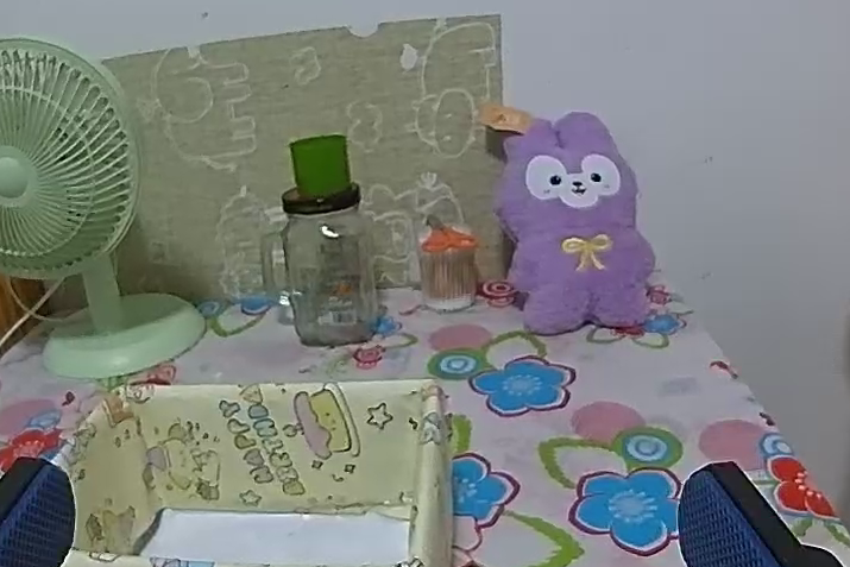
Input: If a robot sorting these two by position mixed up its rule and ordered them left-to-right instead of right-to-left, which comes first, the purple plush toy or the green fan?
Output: the green fan
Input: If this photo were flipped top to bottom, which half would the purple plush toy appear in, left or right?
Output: right
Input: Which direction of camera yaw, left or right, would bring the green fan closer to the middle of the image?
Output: left
